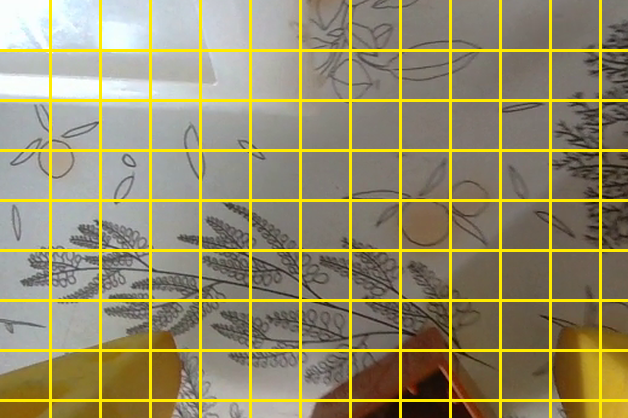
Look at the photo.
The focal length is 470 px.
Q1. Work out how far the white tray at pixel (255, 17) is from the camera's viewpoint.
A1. Close to 6.6 centimetres.

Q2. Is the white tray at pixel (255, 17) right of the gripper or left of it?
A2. I'd say left.

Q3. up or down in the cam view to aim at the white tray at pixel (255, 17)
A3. Up, toward the white tray at pixel (255, 17).

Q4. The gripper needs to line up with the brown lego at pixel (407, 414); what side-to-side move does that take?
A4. For the brown lego at pixel (407, 414): 0.7 centimetres to the right.

